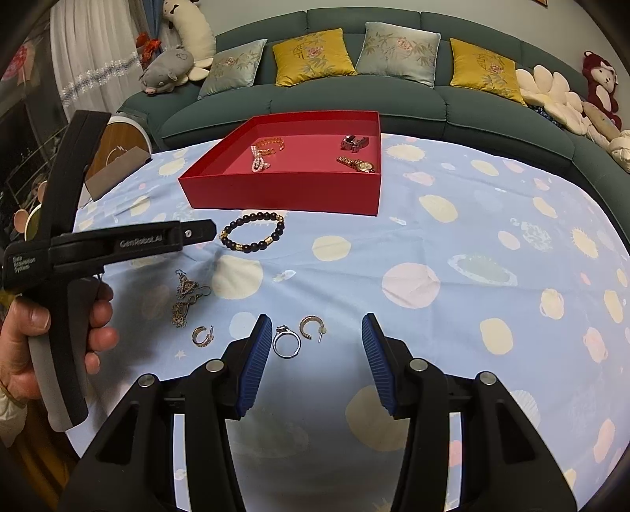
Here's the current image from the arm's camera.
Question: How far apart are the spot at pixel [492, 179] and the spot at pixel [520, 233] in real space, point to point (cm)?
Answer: approx 11.7 centimetres

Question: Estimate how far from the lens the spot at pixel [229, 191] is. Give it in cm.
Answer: Around 25.7 centimetres.

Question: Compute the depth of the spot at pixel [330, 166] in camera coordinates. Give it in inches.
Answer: 12.8 inches, roughly.

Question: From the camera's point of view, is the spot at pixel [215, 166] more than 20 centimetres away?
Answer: yes

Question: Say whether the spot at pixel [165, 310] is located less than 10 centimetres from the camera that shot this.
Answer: no

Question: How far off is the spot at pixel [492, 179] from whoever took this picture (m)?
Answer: It's roughly 0.275 metres from the lens.

